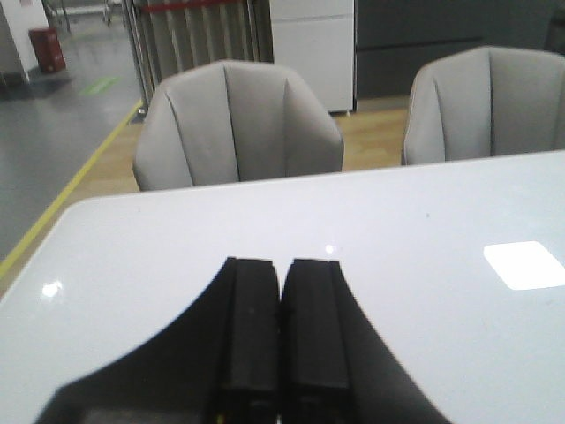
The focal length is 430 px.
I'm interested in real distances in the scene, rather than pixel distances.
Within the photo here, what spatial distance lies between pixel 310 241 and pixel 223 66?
2.028ft

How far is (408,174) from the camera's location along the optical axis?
0.814 m

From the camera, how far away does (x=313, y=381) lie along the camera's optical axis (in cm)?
7.3

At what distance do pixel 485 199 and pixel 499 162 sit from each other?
15.3 cm

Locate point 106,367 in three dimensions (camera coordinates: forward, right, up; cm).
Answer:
(7.1, -2.9, -2.8)

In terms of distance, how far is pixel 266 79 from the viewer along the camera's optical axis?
107.3 centimetres

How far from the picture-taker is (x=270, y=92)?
1.066 meters

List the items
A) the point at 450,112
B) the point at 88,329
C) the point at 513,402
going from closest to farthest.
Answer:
the point at 513,402 → the point at 88,329 → the point at 450,112

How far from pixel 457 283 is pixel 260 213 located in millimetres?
328

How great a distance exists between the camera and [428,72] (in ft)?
3.283

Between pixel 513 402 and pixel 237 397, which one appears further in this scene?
pixel 513 402

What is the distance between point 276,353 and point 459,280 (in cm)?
53.3

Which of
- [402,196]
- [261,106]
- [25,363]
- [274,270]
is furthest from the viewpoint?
[261,106]

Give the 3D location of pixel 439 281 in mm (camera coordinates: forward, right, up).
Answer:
(556, 199, -113)

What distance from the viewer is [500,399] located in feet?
1.343

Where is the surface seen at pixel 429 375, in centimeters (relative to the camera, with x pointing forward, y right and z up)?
(43.8, 14.7, -18.4)

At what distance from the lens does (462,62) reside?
1011 mm

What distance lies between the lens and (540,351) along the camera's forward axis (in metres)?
0.453

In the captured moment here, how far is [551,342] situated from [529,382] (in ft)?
0.216

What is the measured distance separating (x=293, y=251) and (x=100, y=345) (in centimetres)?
27.7

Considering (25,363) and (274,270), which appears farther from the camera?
(25,363)

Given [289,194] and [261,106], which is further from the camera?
[261,106]

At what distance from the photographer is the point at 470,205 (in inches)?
27.91
